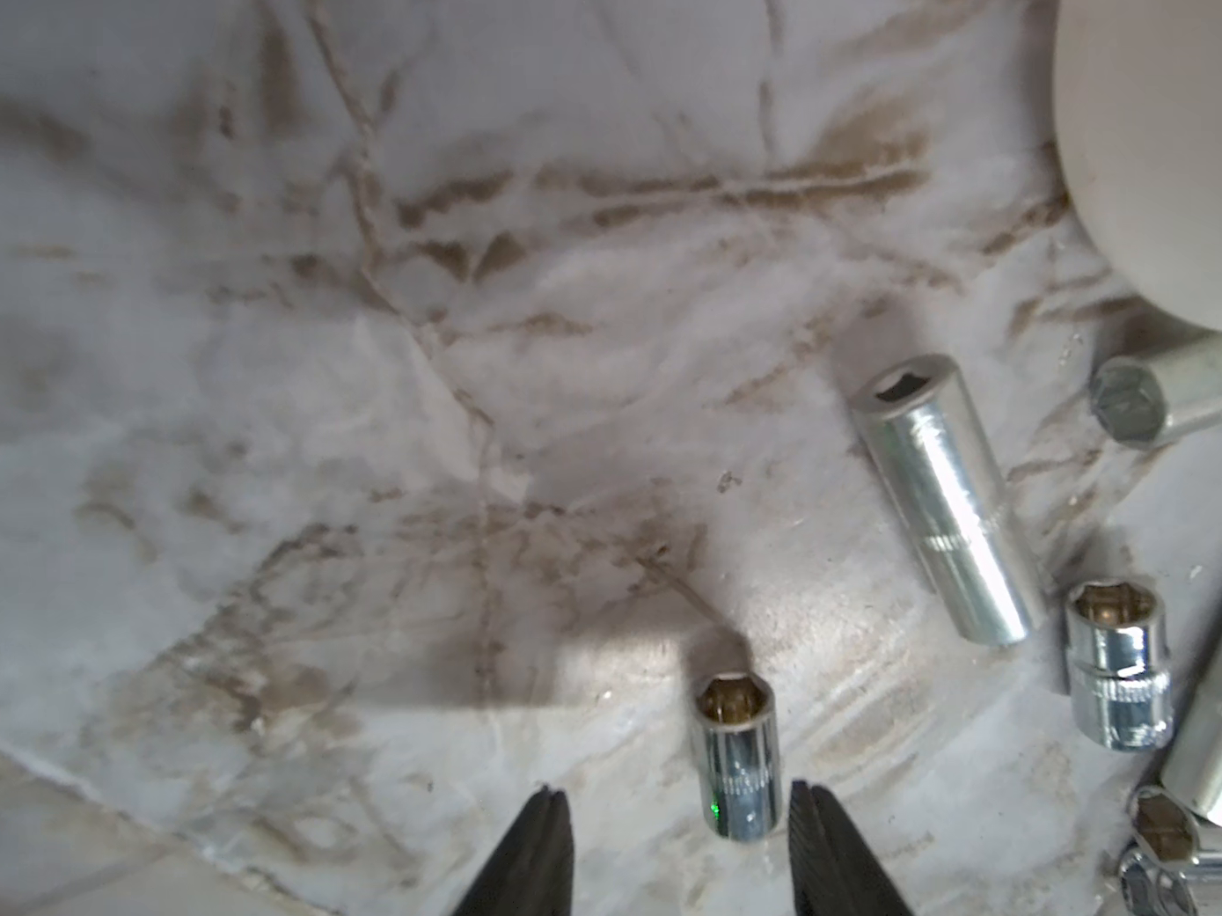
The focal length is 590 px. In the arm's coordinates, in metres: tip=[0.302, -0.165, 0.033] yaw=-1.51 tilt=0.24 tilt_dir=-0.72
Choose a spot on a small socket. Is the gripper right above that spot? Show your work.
Small socket: pixel (738, 771)
Where the gripper would land: (666, 724)
Error right in the picture ≈ 0.011 m
Error up in the picture ≈ -0.002 m
Picture right, in the arm's axes = (cos(yaw), sin(yaw)) = (cos(-1.51), sin(-1.51)) = (0.061, -0.998)
Picture up, in the arm's axes = (-sin(yaw), cos(yaw)) = (0.998, 0.061)
Move = error right × picture right + error up × picture up = 0.011 × (0.061, -0.998) + (-0.002) × (0.998, 0.061) = (-0.001, -0.011) m
Target = tip + move = (0.302, -0.165) + (-0.001, -0.011) = (0.301, -0.176) m
Distance to move = √((-0.001)² + (-0.011)²) = 0.011 m
Lined up (within 0.02 m)? 0.011 < 0.02, so yes
